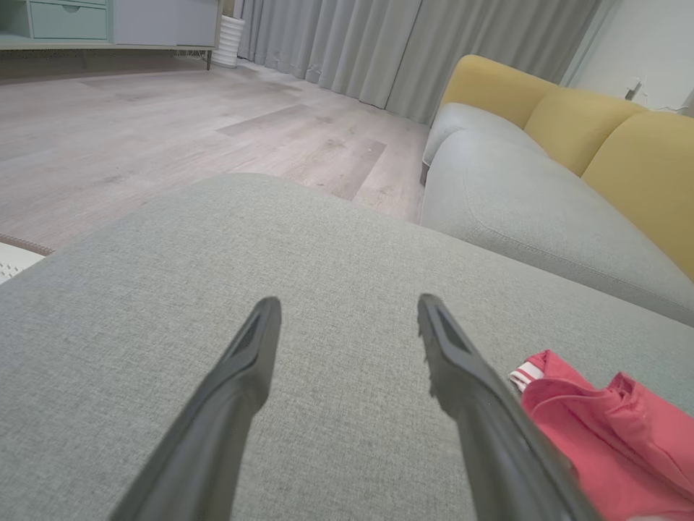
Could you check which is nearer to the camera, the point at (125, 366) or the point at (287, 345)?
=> the point at (125, 366)
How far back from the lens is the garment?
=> 18.9 cm
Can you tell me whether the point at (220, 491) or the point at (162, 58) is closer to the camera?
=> the point at (220, 491)
